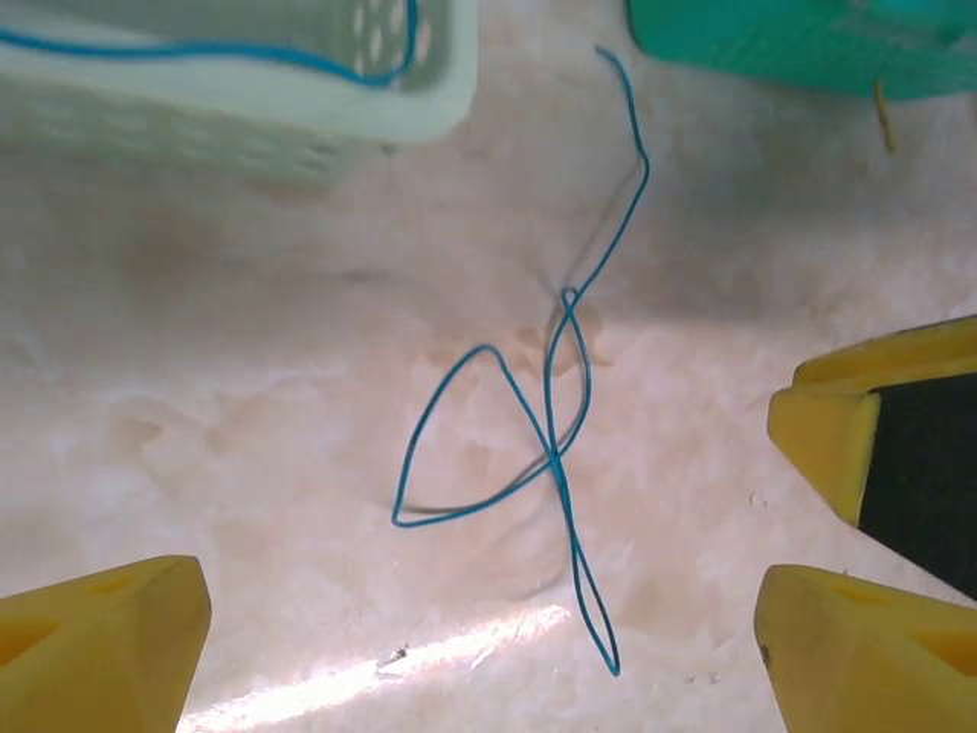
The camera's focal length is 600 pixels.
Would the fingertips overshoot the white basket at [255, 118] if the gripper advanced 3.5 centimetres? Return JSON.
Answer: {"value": false}
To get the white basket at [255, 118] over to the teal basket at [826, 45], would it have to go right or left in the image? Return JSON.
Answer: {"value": "right"}
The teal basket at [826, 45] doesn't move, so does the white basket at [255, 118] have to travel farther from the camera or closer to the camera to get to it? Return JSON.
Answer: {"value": "farther"}
